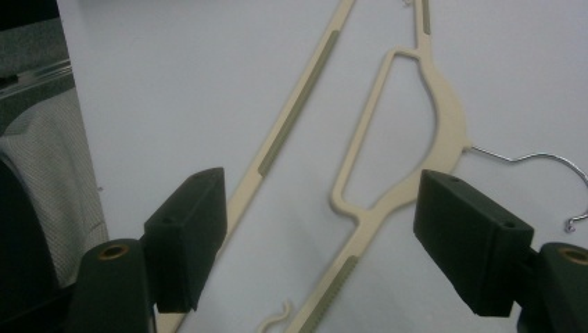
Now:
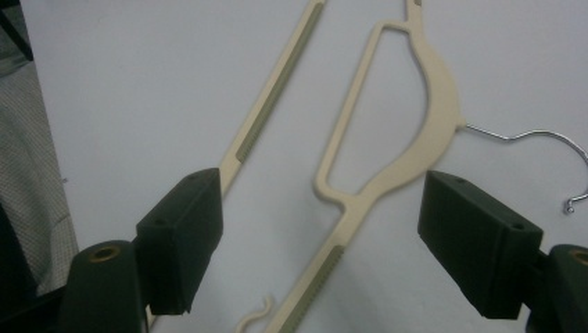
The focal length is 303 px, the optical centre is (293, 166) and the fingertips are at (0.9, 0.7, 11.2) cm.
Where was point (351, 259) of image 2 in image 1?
[364, 269]
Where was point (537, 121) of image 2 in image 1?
[540, 146]
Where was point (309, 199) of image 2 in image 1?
[325, 212]
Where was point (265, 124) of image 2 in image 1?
[285, 141]
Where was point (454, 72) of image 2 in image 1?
[461, 97]
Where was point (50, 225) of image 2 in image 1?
[83, 231]
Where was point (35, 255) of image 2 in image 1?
[62, 259]
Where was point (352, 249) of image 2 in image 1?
[366, 259]
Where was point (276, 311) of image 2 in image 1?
[294, 315]
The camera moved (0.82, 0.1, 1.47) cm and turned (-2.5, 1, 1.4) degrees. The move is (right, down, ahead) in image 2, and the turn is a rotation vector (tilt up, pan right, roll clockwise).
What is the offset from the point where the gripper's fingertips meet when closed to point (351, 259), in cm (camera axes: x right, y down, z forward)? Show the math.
Same point in image 1: (364, 269)
Lens distortion: small
With the camera's turn undone = (364, 269) rotated by (2.5, -1, -1.4) degrees = (360, 252)
Disparity in x = 360 - 351 = 9 px, too small to triangulate
Depth by eye ≈ 15.7 cm
Right of the camera = (x - centre x) * depth / focal length = (351 - 293) * 15.7 / 303 = 3.0 cm
Down from the camera = (y - centre y) * depth / focal length = (259 - 166) * 15.7 / 303 = 4.8 cm
Offset = (right, down, depth) - fingertips = (3.0, 4.8, 15.7) - (0.9, 0.7, 11.2) = (2.1, 4.1, 4.5) cm
Is that point where the fingertips would close? no
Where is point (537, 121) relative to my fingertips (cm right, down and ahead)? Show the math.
Same point in image 1: (540, 146)
Lens distortion: small
With the camera's turn undone = (540, 146) rotated by (2.5, -1, -1.4) degrees = (532, 127)
Disparity in y = 127 - 121 = 6 px, too small to triangulate
Depth by eye ≈ 19.2 cm
Right of the camera ≈ 15.7 cm
Down from the camera ≈ -2.9 cm
Offset = (right, down, depth) - fingertips = (15.7, -2.9, 19.2) - (0.9, 0.7, 11.2) = (14.8, -3.6, 8.0) cm
Is that point where the fingertips would close? no
